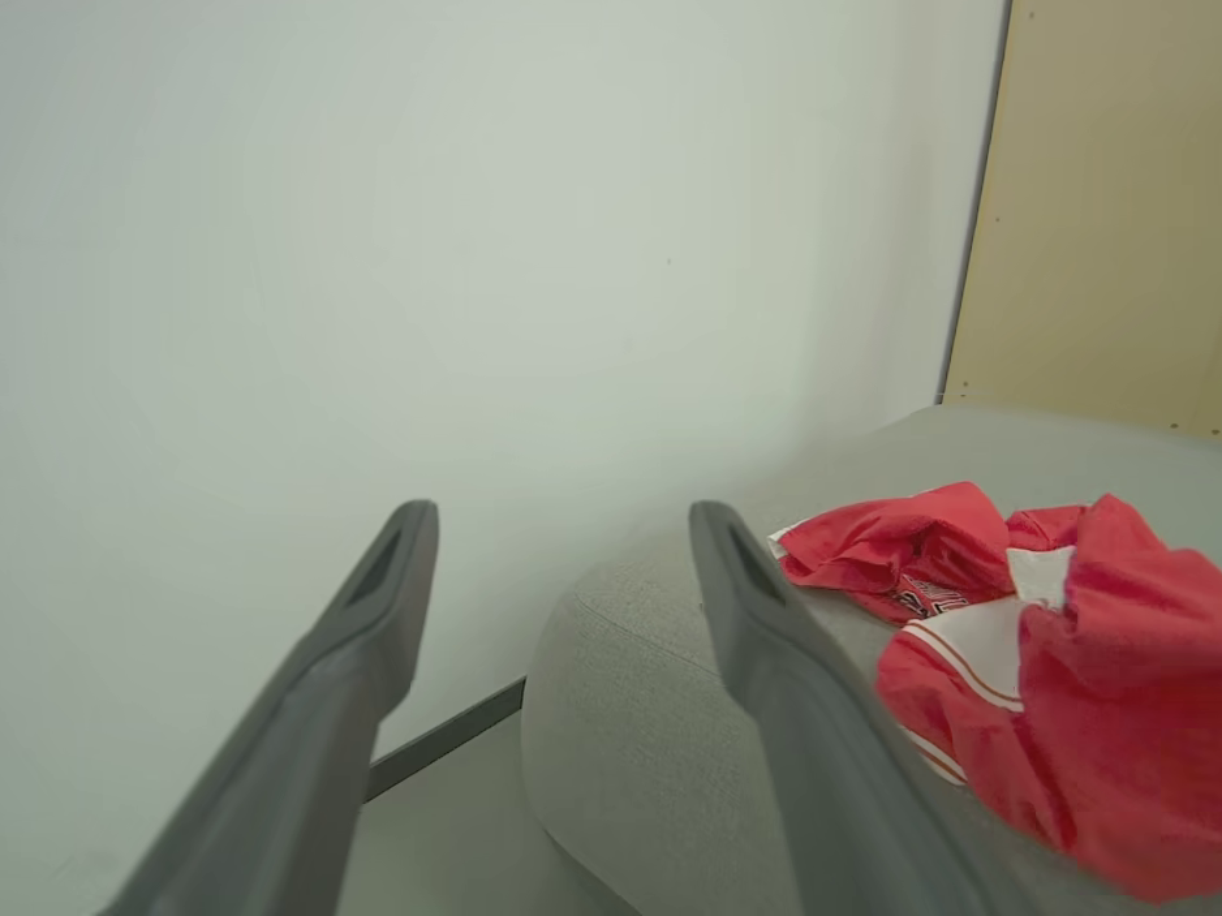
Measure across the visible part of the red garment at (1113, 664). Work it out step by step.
True span ≈ 16.8 cm
Opposite edges: (1001, 815), (1197, 552)
Span in the image = sqrt((1197 - 1001)^2 + (815 - 552)^2) = 328 px
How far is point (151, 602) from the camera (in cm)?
56.5
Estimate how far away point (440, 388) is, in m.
0.721
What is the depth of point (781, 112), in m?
1.023
